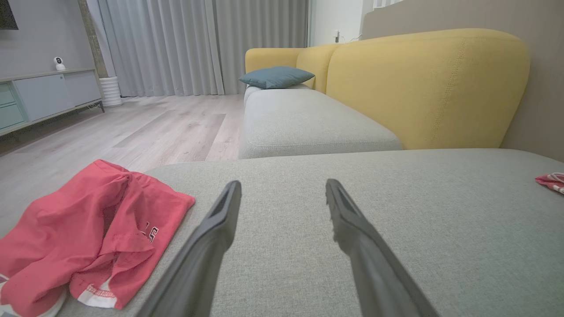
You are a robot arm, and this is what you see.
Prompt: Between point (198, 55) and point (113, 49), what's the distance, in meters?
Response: 1.256 m.

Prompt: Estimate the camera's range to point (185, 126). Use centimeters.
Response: 200.2 cm.

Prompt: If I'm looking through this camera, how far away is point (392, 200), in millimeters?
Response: 332 mm.

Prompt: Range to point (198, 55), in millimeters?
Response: 3311 mm.

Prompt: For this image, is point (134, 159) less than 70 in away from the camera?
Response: Yes.

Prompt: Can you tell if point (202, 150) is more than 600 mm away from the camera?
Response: Yes.

